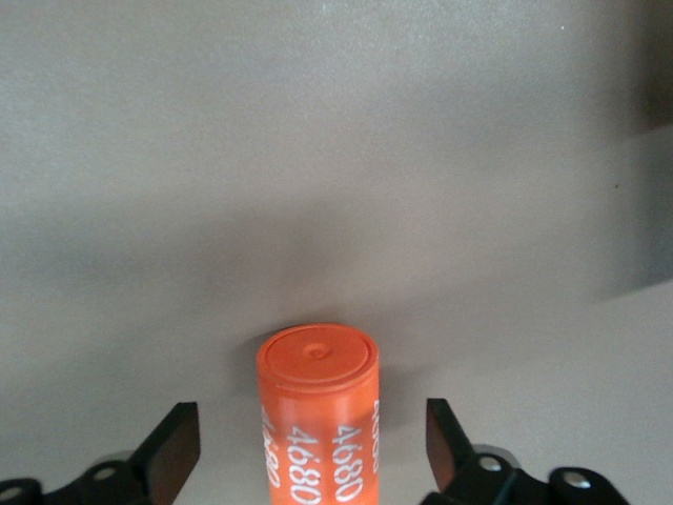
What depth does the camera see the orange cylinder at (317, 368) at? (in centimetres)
14.6 cm
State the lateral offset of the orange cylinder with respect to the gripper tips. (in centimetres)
right 0.2 cm
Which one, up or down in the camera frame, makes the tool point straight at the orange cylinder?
up
